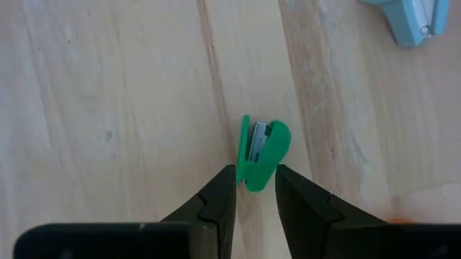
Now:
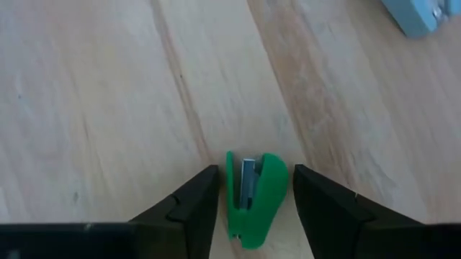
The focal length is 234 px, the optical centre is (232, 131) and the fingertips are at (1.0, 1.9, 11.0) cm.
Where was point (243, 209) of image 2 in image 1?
[251, 161]
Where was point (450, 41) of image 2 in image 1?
[431, 56]
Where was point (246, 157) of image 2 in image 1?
[259, 121]
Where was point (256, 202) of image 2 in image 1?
[262, 157]
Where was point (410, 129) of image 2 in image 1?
[385, 121]
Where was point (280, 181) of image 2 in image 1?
[283, 142]
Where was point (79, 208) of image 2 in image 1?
[112, 146]
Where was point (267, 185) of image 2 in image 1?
[272, 145]
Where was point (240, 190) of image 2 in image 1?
[251, 145]
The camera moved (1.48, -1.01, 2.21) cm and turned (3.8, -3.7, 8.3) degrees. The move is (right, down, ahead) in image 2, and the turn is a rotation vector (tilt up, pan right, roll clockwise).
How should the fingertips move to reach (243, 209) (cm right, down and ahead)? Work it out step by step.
In image 1: (251, 161)
Lens distortion: small
Corrected for the turn = (251, 161) rotated by (-3.8, 3.7, -8.3) degrees = (272, 173)
Parallax in y = 173 - 209 = -36 px
Pixels from centre = 173 - 131 = 42 px
Depth = (focal length * move down - pixels from centre * move ahead) / parallax = (234 * (-1.01) - 42 * 2.21) / (-36) = (-236.34 - 92.82) / (-36) = -329.16 / (-36) = 9.1 cm
Right of the camera = (x - centre x) * depth / focal length = (243 - 232) * 9.1 / 234 = 0.4 cm
Down from the camera = (y - centre y) * depth / focal length = (209 - 131) * 9.1 / 234 = 3.0 cm
From the fingertips = (right, down, depth) - fingertips = (0.4, 3.0, 9.1) - (1.0, 1.9, 11.0) = (-0.6, 1.1, -1.9) cm
Would the fingertips close on that exact spot? yes
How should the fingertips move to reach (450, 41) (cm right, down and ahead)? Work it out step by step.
In image 1: (431, 56)
Lens distortion: small
Corrected for the turn = (431, 56) rotated by (-3.8, 3.7, -8.3) degrees = (441, 39)
Parallax in x = 441 - 450 = -9 px, too small to triangulate
Estimated depth ≈ 10.9 cm
Right of the camera ≈ 10.3 cm
Down from the camera ≈ -4.3 cm
From the fingertips = (right, down, depth) - fingertips = (10.3, -4.3, 10.9) - (1.0, 1.9, 11.0) = (9.3, -6.2, -0.1) cm
Would the fingertips close on that exact spot? no
